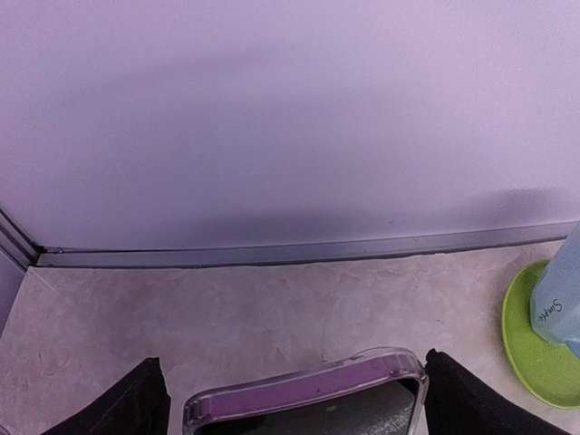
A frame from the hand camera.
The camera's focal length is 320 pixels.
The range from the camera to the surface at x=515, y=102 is 7.6 inches.
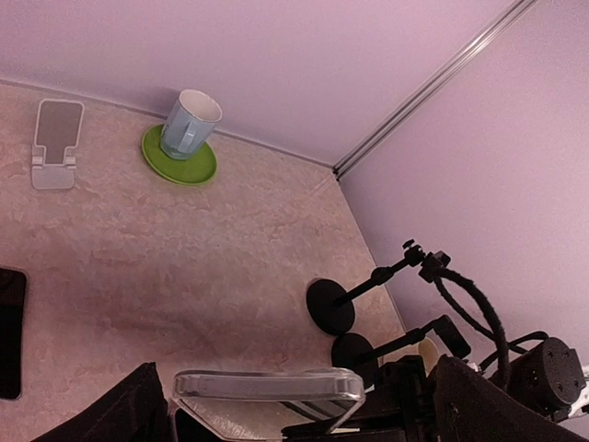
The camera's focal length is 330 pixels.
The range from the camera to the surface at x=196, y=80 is 23.1 inches.
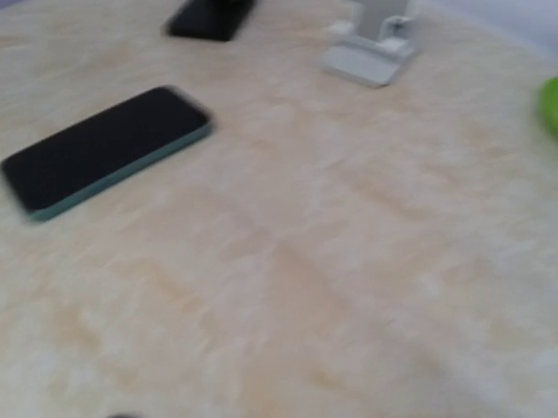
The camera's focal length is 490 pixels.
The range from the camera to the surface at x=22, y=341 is 9.0 inches.
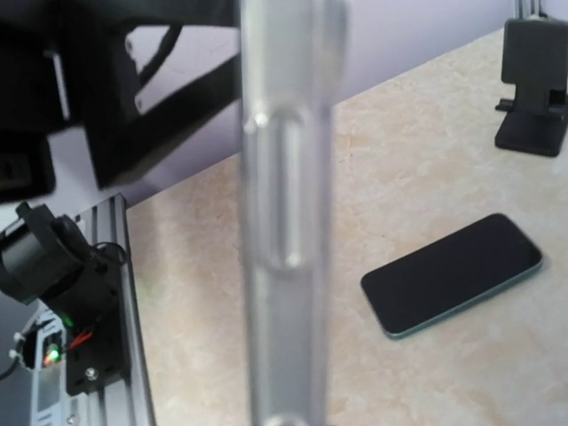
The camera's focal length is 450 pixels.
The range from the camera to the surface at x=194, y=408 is 14.0 inches.
